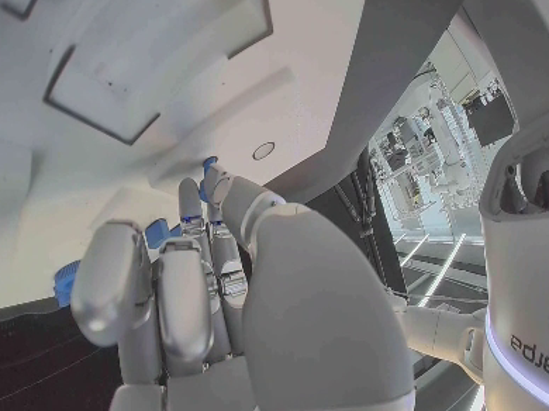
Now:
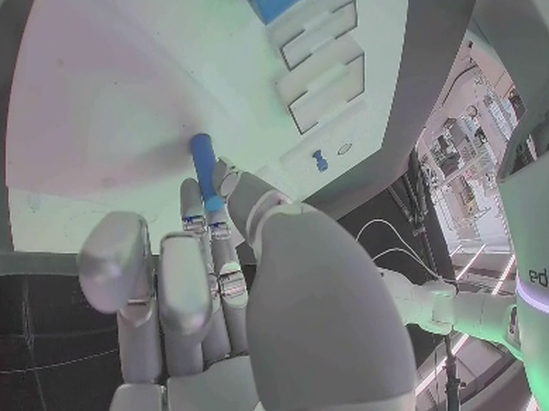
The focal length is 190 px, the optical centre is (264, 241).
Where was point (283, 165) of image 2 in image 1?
[156, 185]
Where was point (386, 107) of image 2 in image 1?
[337, 89]
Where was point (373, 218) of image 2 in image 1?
hidden
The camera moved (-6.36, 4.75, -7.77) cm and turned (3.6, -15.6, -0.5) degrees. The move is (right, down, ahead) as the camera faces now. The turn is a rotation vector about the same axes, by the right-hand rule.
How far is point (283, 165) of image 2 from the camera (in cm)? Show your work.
Match in image 1: (156, 185)
Lens distortion: too large to triangulate
Depth: about 21.7 cm
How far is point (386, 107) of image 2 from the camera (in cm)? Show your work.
Match in image 1: (337, 89)
Lens distortion: too large to triangulate
Depth: about 19.3 cm
